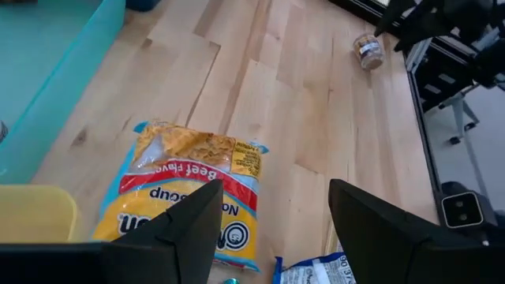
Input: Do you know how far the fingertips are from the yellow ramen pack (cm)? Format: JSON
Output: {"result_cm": 11.7}
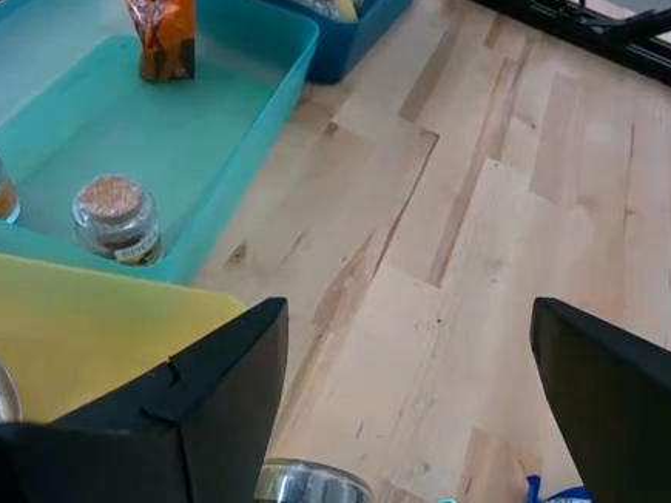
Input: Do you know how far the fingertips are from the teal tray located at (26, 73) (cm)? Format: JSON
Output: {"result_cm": 38.5}
